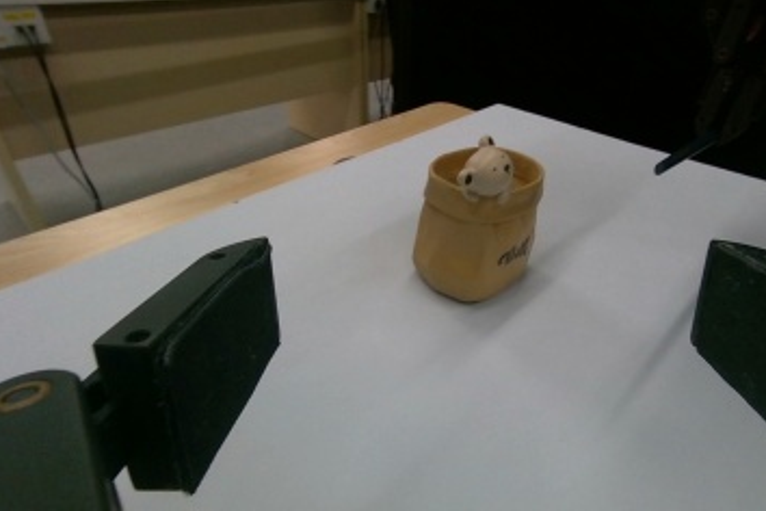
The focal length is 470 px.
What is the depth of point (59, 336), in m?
0.264
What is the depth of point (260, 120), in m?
2.408
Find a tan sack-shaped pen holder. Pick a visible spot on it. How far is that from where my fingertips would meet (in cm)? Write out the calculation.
Where the fingertips would meet: pixel (478, 259), depth ≈ 11.2 cm
Tan sack-shaped pen holder: pixel (477, 228), depth ≈ 27.6 cm
Forward = object depth − fingertip depth = 27.6 − 11.2 = 16.4 cm
Right of the fingertips ≈ 1.4 cm
Down from the fingertips ≈ -1.5 cm
Straight-line distance = √(forward² + right² + down²) = √(16.4² + 1.4² + (-1.5)²) = 16.5 cm
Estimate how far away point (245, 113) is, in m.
2.461
